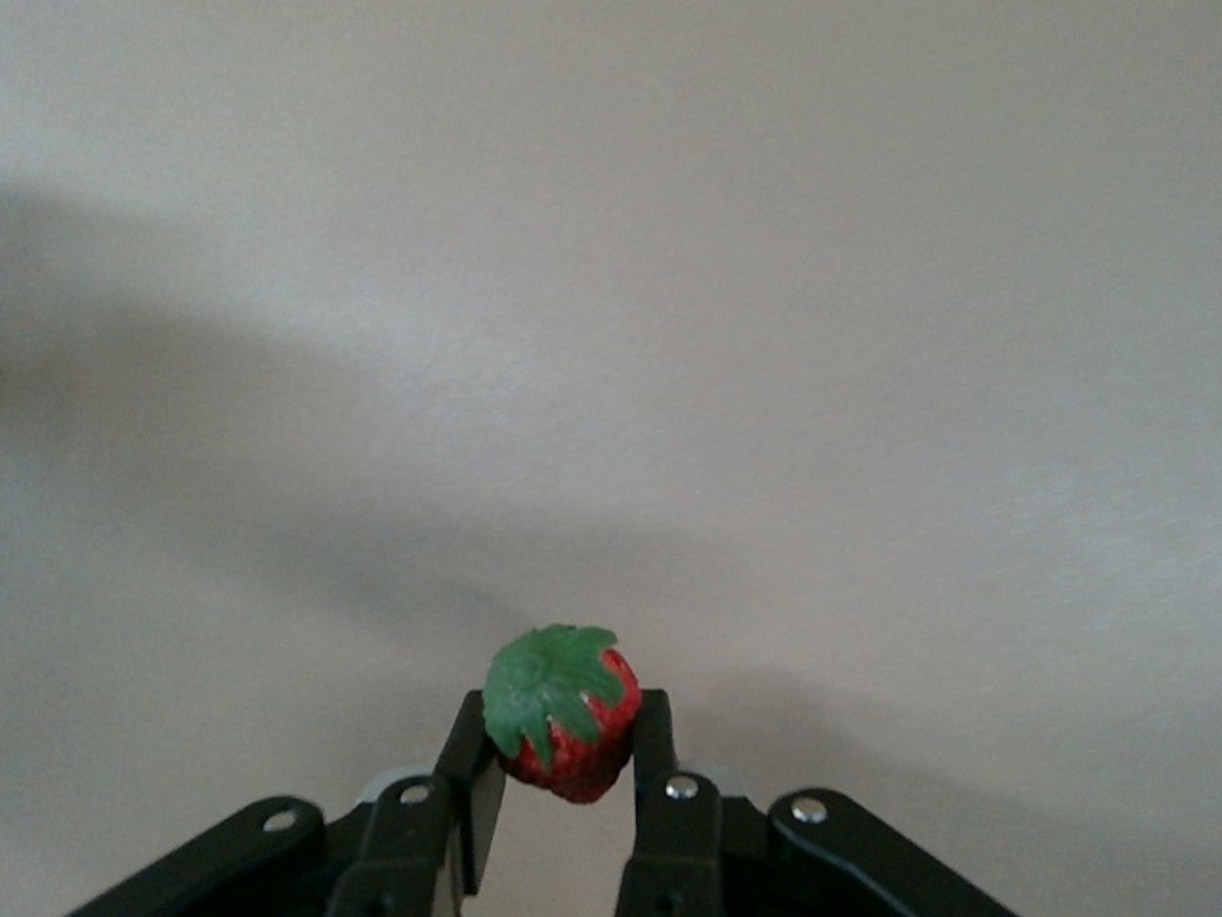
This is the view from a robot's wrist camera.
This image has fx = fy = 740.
How broad is the strawberry at (562,696)? Reply in plain English.
Answer: A grasp on the strawberry at (562,696) requires a jaw opening of about 3.0 cm.
the depth at the strawberry at (562,696)? Reply in plain English.
Answer: The camera is separated from the strawberry at (562,696) by 14.2 cm.
